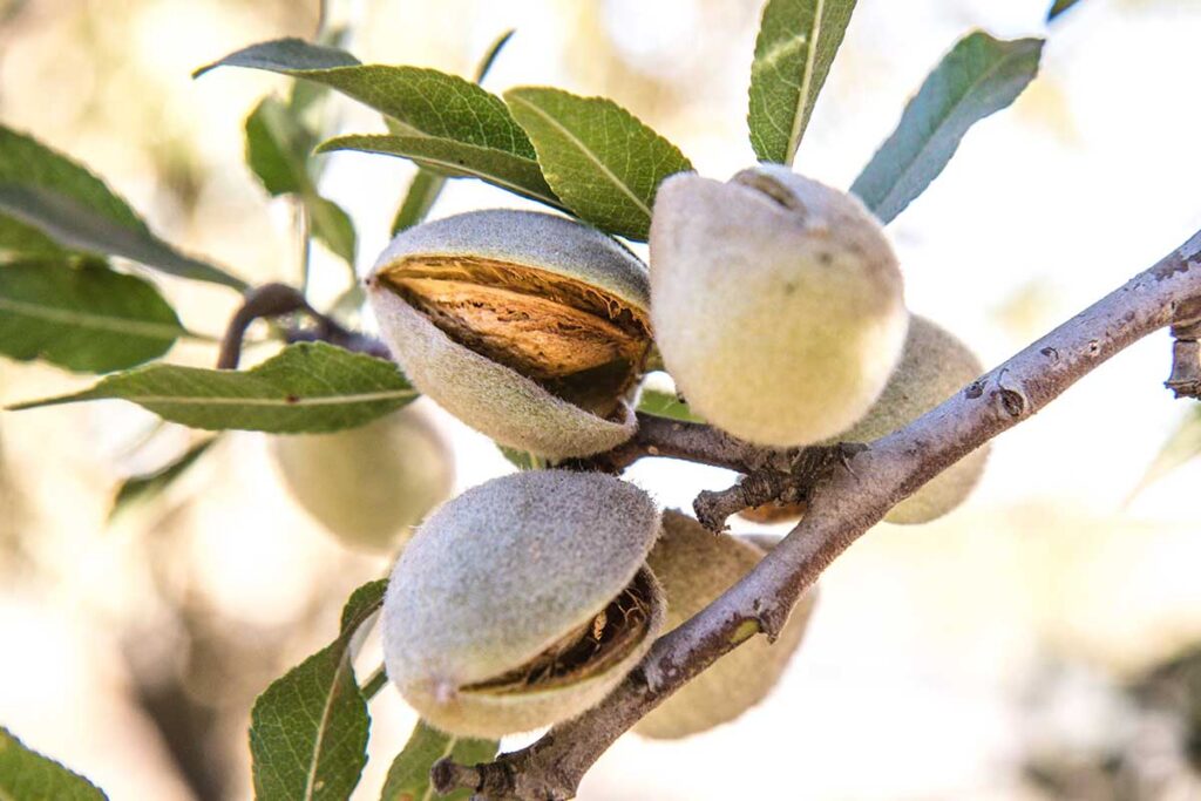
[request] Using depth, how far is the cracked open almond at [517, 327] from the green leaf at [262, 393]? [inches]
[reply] 1.9in.
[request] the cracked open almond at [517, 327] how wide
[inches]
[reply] 1.1in.
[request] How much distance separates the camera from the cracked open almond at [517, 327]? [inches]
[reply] 8.8in.
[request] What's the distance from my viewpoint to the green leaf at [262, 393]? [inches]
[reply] 9.9in.
